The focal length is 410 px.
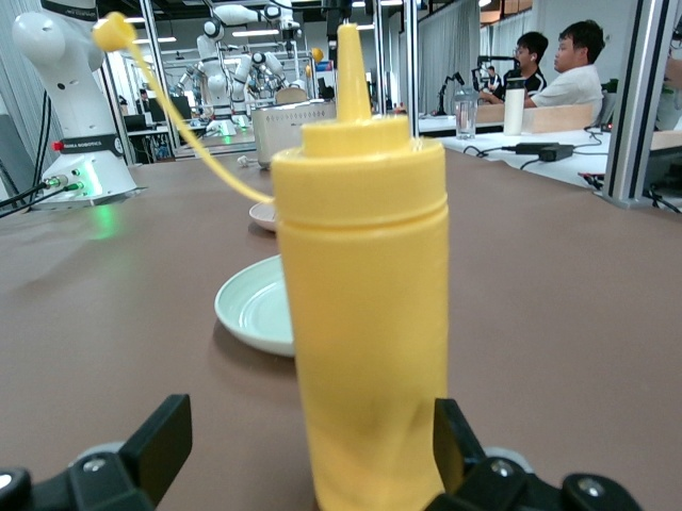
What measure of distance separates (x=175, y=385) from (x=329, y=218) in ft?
0.773

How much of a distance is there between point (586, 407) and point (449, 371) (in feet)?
0.272

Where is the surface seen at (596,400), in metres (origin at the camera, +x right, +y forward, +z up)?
(0.151, 0.245, -0.086)

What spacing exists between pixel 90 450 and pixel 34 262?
0.464 metres

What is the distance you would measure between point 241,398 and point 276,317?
3.91 inches

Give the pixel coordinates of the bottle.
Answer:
[362, 308]

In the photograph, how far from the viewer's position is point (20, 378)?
315 millimetres

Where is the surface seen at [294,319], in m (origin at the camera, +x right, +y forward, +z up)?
(-0.017, 0.144, -0.022)

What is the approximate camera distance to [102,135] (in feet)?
3.142

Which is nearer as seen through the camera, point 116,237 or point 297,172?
point 297,172

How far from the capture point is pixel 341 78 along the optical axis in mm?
121

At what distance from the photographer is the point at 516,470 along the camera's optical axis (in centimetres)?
10.2

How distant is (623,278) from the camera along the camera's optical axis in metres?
0.391

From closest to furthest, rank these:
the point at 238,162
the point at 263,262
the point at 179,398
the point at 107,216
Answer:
the point at 179,398 < the point at 263,262 < the point at 107,216 < the point at 238,162

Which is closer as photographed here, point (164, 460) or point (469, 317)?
point (164, 460)

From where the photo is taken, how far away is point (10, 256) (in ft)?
2.024

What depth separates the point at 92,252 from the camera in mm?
601

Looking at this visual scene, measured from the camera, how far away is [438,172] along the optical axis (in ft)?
0.407
